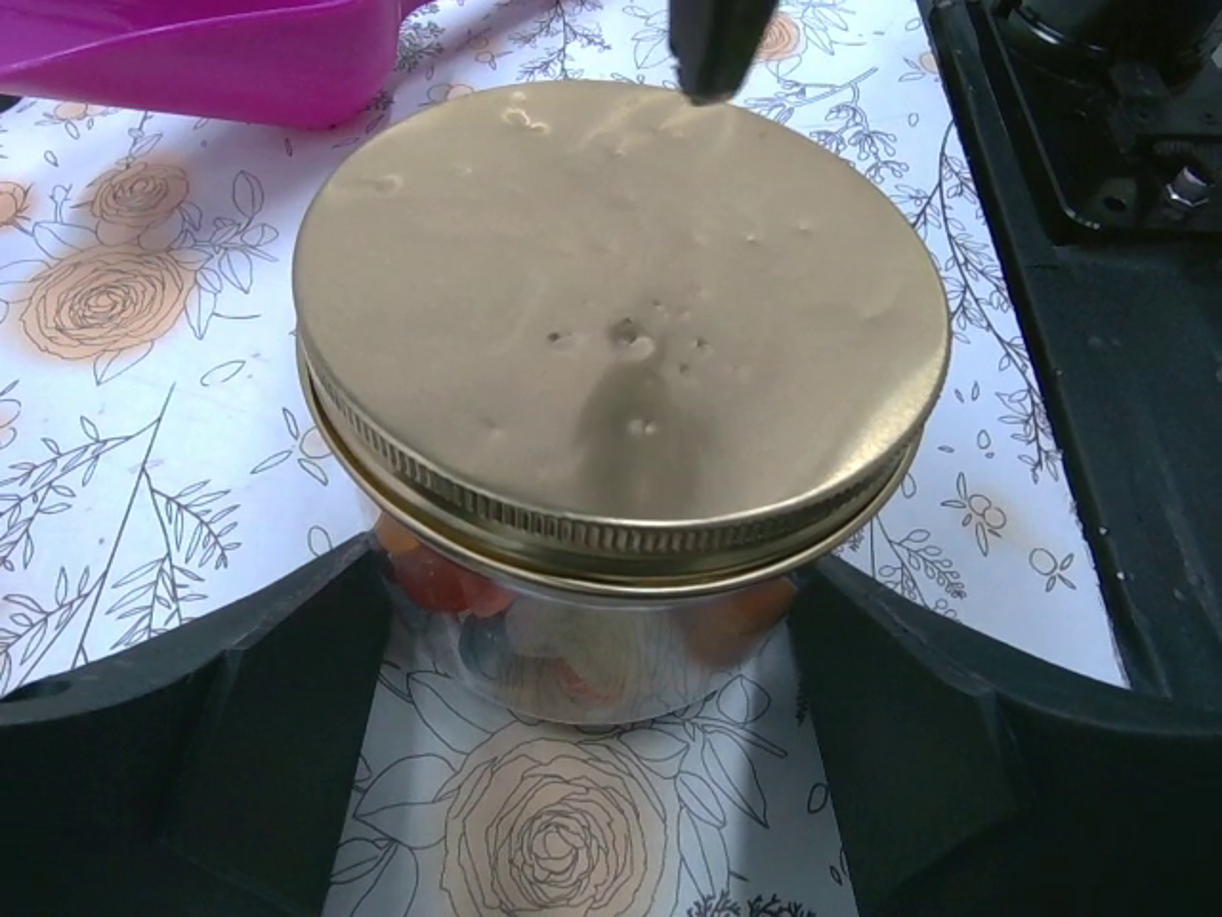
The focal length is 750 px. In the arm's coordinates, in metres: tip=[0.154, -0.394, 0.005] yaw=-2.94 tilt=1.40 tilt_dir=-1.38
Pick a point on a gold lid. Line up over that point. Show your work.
Gold lid: pixel (625, 342)
Going straight down, the gripper lands at: (589, 556)
Offset right in the picture ≈ 0.002 m
Offset up in the picture ≈ -0.005 m (measured parallel to the ground, though from here the point appears above the landing spot)
Picture right, in the arm's axes = (cos(yaw), sin(yaw)) = (cos(-2.94), sin(-2.94)) = (-0.980, -0.200)
Picture up, in the arm's axes = (-sin(yaw), cos(yaw)) = (0.200, -0.980)
Move = offset right × picture right + offset up × picture up = 0.002 × (-0.980, -0.200) + (-0.005) × (0.200, -0.980) = (-0.003, 0.004) m
Target = tip + move = (0.154, -0.394) + (-0.003, 0.004) = (0.151, -0.390) m
Distance to move = √((-0.003)² + 0.004²) = 0.005 m
Lined up to begin with (within 0.02 m)? 0.005 < 0.02, so yes
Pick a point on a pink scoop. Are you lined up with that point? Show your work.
Pink scoop: pixel (264, 62)
Going straight down, the gripper lands at: (589, 556)
Offset right in the picture ≈ -0.083 m
Offset up in the picture ≈ 0.121 m
Picture right, in the arm's axes = (cos(yaw), sin(yaw)) = (cos(-2.94), sin(-2.94)) = (-0.980, -0.200)
Picture up, in the arm's axes = (-sin(yaw), cos(yaw)) = (0.200, -0.980)
Move = offset right × picture right + offset up × picture up = -0.083 × (-0.980, -0.200) + 0.121 × (0.200, -0.980) = (0.106, -0.102) m
Target = tip + move = (0.154, -0.394) + (0.106, -0.102) = (0.260, -0.496) m
Distance to move = √(0.106² + (-0.102)²) = 0.147 m
Lined up (within 0.02 m)? 0.147 ≥ 0.02, so no
